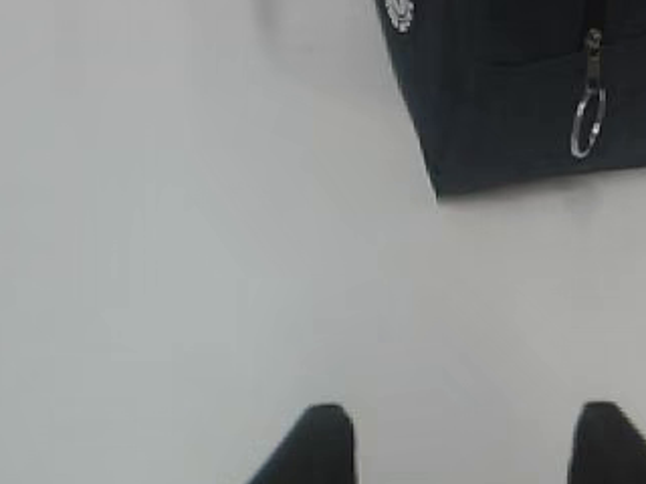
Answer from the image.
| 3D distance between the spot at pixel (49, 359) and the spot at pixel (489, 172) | 0.182 meters |
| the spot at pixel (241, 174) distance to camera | 0.431 meters |
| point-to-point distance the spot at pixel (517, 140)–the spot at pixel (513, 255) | 0.048 meters |
